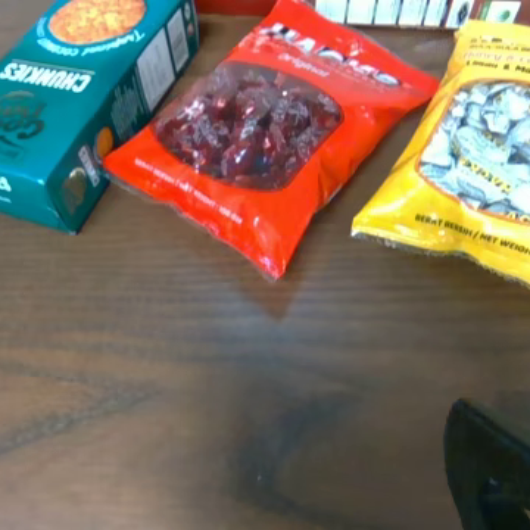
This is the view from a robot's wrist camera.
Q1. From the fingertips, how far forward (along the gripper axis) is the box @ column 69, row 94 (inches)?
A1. 6.9

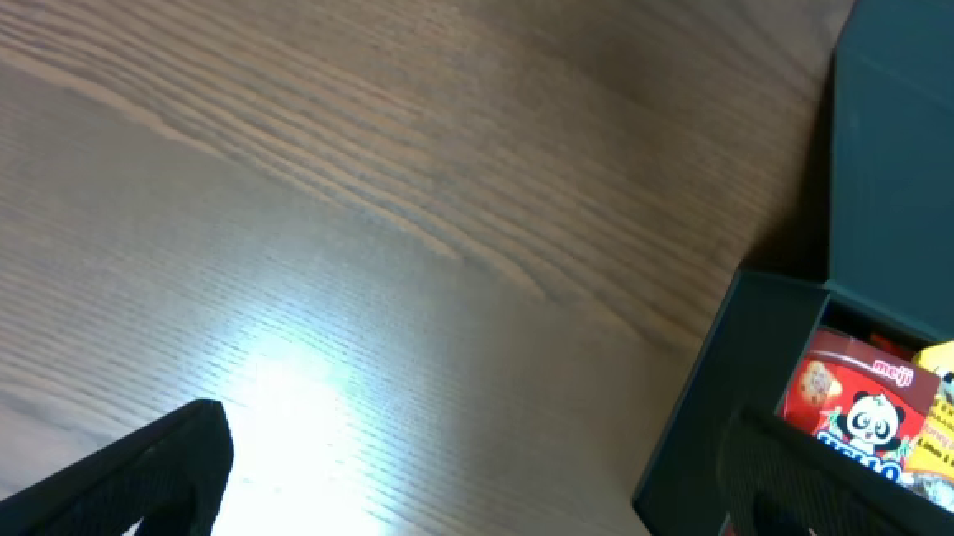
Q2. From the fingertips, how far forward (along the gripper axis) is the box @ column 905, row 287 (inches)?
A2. 7.4

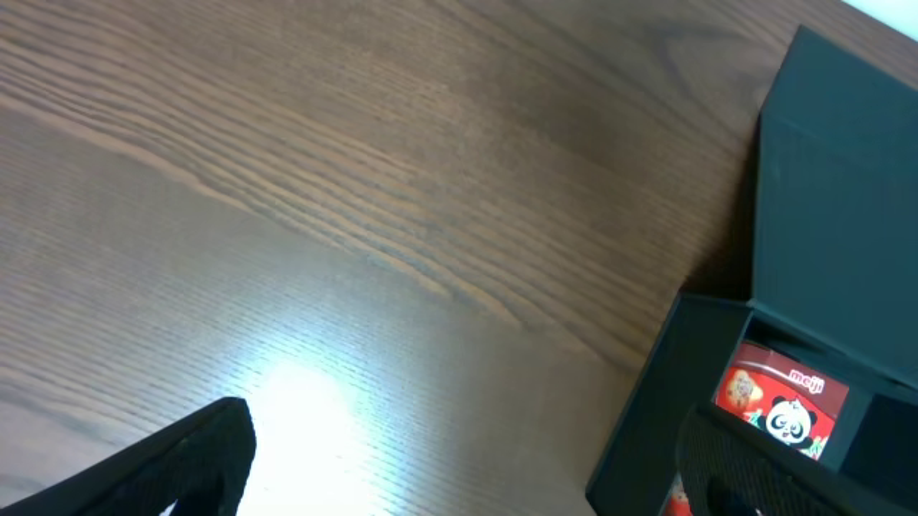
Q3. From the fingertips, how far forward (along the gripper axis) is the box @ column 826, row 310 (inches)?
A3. 7.6

